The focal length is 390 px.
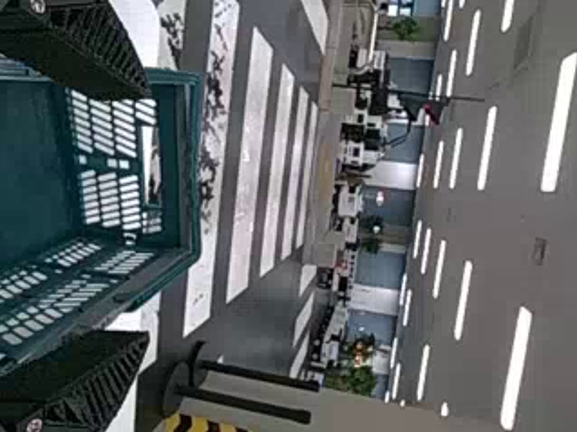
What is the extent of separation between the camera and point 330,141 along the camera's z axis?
7.351 m

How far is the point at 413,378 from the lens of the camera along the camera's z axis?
9.242 meters

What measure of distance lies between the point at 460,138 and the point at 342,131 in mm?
2607

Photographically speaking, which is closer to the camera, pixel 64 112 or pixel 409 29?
pixel 64 112

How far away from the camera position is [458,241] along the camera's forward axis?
716.0cm

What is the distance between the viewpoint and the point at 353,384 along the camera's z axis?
947.1 cm

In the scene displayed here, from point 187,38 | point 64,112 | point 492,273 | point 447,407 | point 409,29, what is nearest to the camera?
point 64,112

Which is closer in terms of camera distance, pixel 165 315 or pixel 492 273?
pixel 165 315

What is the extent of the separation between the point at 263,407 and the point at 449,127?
28.393ft

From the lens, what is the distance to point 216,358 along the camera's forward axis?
3203 millimetres

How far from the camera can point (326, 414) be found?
2687 mm

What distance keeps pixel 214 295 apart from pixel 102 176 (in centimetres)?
267.1

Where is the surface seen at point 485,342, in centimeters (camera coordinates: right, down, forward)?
(248.8, 159.9, 486.6)

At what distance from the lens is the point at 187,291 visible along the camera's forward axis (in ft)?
8.328

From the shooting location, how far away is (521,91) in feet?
15.836

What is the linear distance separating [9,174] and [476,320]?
590.9 centimetres

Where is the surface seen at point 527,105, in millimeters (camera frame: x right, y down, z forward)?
(2849, -1318, 4578)

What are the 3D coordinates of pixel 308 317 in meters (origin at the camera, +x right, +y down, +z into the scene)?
(0.444, 2.219, 8.587)

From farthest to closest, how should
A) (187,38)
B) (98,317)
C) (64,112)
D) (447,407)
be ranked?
(447,407), (187,38), (64,112), (98,317)

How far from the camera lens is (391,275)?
13715 millimetres

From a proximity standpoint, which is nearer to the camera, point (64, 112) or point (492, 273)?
point (64, 112)

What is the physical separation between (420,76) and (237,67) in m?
11.863

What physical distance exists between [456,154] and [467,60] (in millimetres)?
2039
